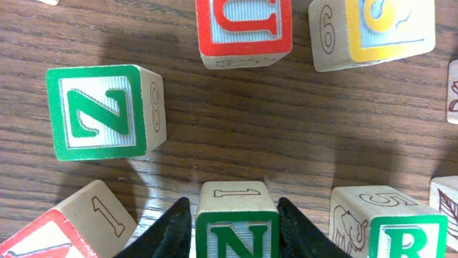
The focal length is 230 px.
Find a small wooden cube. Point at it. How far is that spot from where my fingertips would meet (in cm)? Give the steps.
Where the fingertips would meet: pixel (228, 211), depth ≈ 9.5 cm
Small wooden cube: pixel (237, 219), depth ≈ 7.6 cm
Ahead = object depth - fingertip depth = 7.6 - 9.5 = -1.9 cm
Right of the fingertips ≈ 0.3 cm
Down from the fingertips ≈ -0.4 cm
Straight-line distance = √(ahead² + right² + down²) = √((-1.9)² + 0.3² + (-0.4)²) = 2.0 cm
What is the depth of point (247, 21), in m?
0.073
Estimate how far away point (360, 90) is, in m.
0.108
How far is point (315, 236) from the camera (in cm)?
6.4
